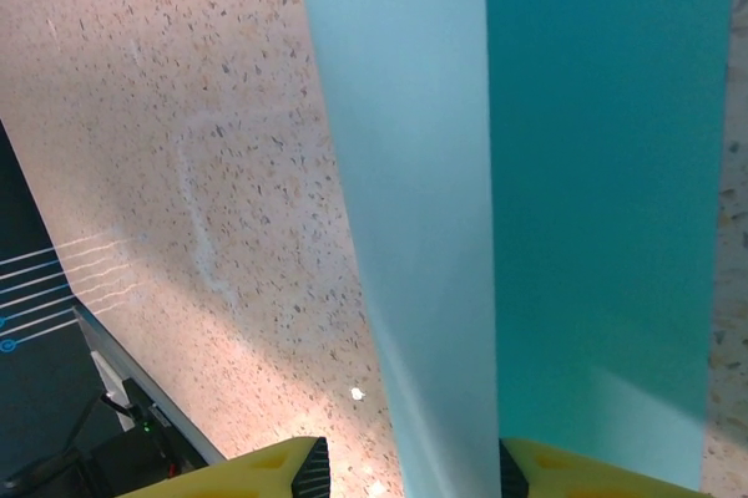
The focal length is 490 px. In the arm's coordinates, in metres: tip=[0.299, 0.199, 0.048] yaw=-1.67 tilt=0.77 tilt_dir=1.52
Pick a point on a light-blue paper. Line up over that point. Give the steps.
Light-blue paper: at (602, 354)
Where the gripper would land: (524, 361)
Gap right in the image ≈ 0.019 m
Gap up in the image ≈ 0.017 m
Image right, in the arm's axes = (cos(yaw), sin(yaw)) = (cos(-1.67), sin(-1.67)) = (-0.099, -0.995)
Image up, in the arm's axes = (-sin(yaw), cos(yaw)) = (0.995, -0.099)
Move = gap right × image right + gap up × image up = 0.019 × (-0.099, -0.995) + 0.017 × (0.995, -0.099) = (0.015, -0.021) m
Target = tip + move = (0.299, 0.199) + (0.015, -0.021) = (0.314, 0.178) m
Length of the move = √(0.015² + (-0.021)²) = 0.026 m
Already lined up (within 0.02 m)? 0.026 ≥ 0.02, so no
